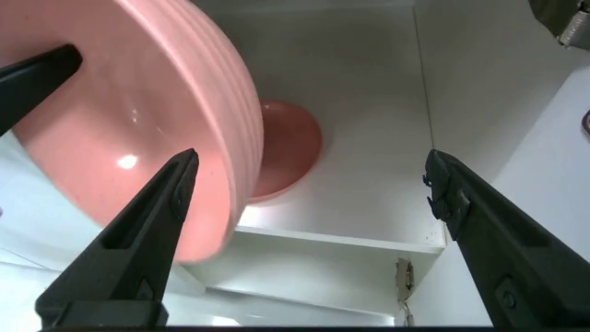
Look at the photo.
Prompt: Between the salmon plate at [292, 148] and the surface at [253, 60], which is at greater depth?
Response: The surface at [253, 60]

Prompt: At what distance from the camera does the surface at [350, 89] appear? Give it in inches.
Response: Approx. 16.6in

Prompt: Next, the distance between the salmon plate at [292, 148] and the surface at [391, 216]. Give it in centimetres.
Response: Approx. 13.7cm

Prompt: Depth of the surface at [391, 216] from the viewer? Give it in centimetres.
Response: Approx. 30.8cm

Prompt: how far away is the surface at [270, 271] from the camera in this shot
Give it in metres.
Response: Approx. 0.569m

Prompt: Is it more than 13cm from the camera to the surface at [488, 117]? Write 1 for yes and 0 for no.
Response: 1

